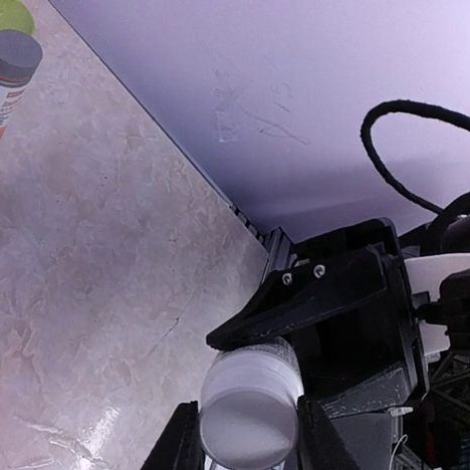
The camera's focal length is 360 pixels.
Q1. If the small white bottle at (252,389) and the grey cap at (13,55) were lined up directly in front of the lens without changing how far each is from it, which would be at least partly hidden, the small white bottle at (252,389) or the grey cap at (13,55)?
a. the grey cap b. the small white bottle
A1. a. the grey cap

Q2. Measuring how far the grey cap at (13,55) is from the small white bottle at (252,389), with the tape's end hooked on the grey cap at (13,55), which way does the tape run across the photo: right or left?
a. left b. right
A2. b. right

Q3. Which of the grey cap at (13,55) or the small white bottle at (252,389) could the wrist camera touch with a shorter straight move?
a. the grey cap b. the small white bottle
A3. b. the small white bottle

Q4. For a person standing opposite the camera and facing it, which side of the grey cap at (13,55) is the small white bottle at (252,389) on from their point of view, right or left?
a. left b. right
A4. a. left

